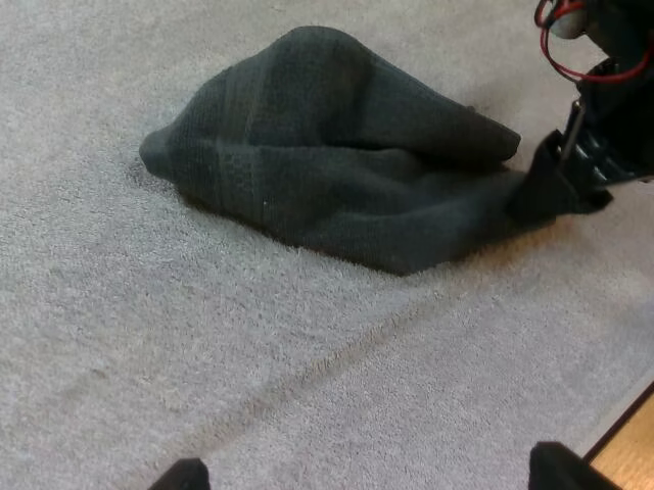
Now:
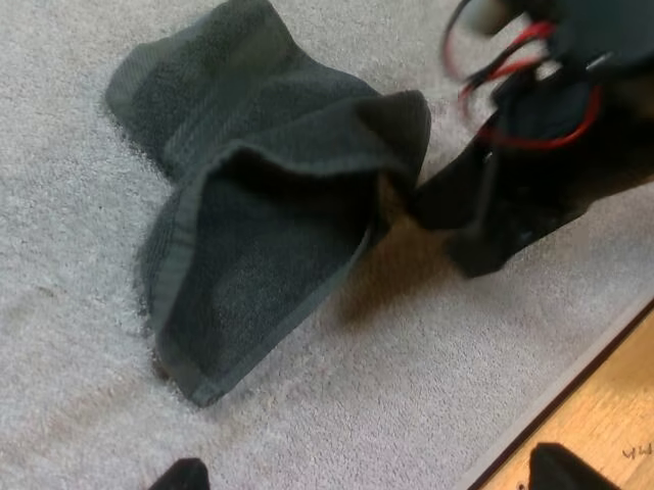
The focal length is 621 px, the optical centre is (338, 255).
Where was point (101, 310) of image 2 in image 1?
[147, 389]
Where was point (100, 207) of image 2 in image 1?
[147, 294]
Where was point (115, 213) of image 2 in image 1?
[160, 299]
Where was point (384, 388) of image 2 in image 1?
[410, 456]
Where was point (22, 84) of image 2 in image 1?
[79, 187]
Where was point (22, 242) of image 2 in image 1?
[79, 329]
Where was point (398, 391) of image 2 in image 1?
[423, 459]
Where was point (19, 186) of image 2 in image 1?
[76, 278]
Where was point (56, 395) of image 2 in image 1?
[108, 469]
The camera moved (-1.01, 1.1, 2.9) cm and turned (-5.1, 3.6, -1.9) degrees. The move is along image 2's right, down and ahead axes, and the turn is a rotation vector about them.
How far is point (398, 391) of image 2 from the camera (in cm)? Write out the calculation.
Same point in image 1: (423, 459)
Lens distortion: small
With the camera's turn undone = (423, 459) rotated by (5.1, -3.6, 1.9) degrees = (376, 400)
Parallax in x = 376 - 398 = -22 px
Pixels from centre = 376 - 338 = 38 px
Depth = (focal length * move right - pixels from centre * move ahead) / parallax = (621 * (-1.01) - 38 * 2.9) / (-22) = (-627.21 - 110.2) / (-22) = -737.41 / (-22) = 33.5 cm
